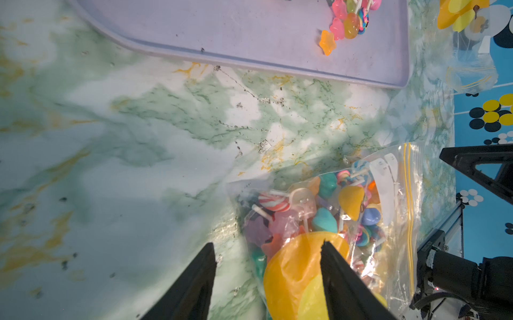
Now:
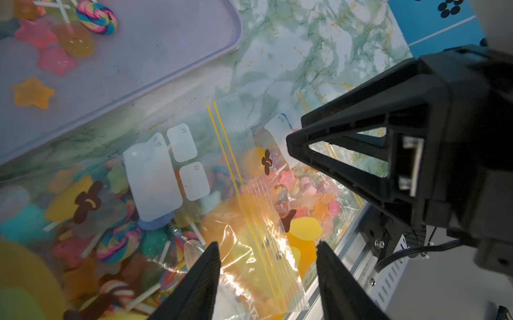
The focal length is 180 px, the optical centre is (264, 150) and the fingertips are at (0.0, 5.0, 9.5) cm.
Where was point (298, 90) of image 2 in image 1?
[408, 140]
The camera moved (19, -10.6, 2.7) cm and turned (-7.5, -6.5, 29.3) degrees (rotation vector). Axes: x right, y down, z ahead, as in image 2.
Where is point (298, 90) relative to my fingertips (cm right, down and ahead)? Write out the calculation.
In image 1: (408, 140)
Lens distortion: small
With the camera's turn undone = (408, 140) rotated by (7.5, 6.5, -29.3) degrees = (418, 29)
Parallax in x = 418 - 298 = 120 px
Pixels from centre = 418 - 264 = 154 px
Depth = (focal length * move right - pixels from centre * move ahead) / parallax = (180 * 19 - 154 * 2.7) / 120 = (3420 - 415.8) / 120 = 3004.2 / 120 = 25.0 cm
Right of the camera ~ 4.6 cm
Down from the camera ~ -7.8 cm
From the fingertips = (right, down, depth) - fingertips = (4.6, -7.8, 25.0) - (0.0, 5.0, 9.5) = (4.6, -12.8, 15.5) cm
Would closing now pinch that exact spot? no
